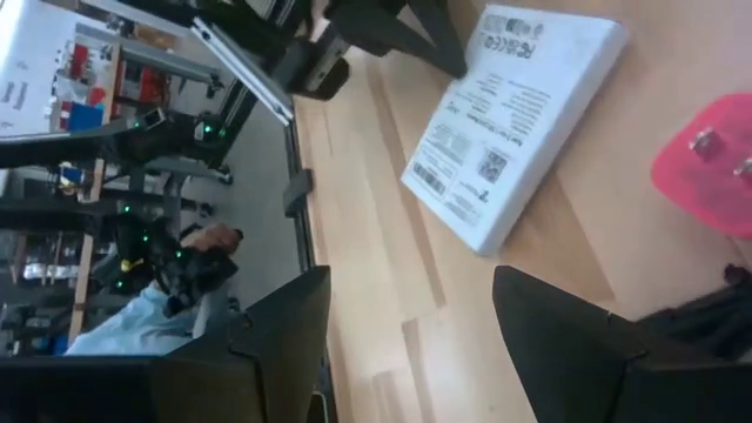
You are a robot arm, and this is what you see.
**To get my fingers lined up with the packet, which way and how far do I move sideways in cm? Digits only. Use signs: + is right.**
+6

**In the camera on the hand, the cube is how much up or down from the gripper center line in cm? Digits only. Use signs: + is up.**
+4

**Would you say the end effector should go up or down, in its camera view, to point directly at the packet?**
up

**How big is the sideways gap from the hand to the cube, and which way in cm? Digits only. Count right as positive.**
+8

